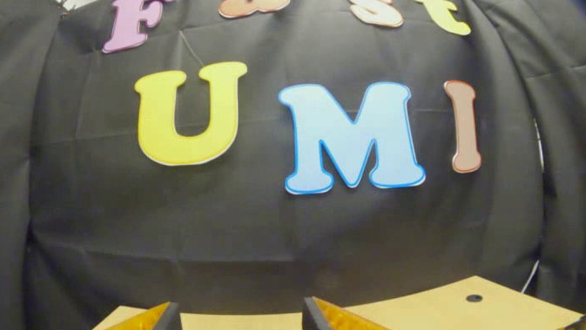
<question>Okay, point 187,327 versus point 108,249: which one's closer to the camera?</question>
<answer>Point 187,327.</answer>
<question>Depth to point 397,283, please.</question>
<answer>Around 710 millimeters.</answer>
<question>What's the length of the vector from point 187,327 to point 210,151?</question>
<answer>Around 563 millimeters.</answer>
